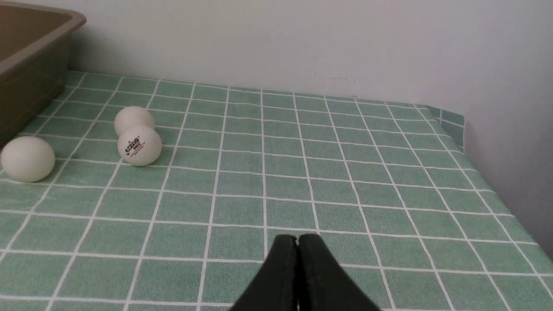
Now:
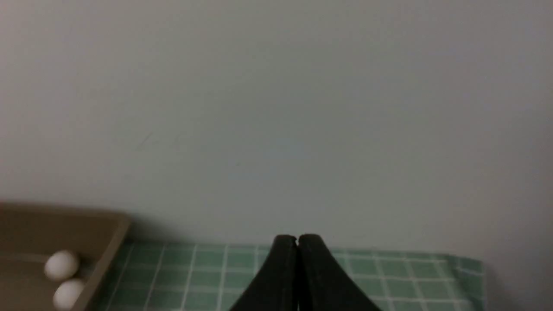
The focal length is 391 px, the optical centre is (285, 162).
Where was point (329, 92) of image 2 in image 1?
out of view
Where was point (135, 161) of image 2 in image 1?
out of view
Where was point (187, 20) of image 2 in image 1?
out of view
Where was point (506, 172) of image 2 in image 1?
out of view
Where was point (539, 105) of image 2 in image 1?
out of view
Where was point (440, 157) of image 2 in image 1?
out of view
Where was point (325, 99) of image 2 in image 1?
out of view
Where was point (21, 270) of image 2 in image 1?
out of view
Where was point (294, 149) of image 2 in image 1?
out of view
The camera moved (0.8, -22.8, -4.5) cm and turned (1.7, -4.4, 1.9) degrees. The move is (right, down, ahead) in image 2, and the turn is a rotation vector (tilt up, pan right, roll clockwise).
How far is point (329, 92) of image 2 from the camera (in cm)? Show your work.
In image 1: out of view, so can't triangulate
Depth by eye ~ 47.0 cm
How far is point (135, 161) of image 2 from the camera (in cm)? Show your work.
In image 1: out of view, so can't triangulate
Depth by eye ~ 52.3 cm
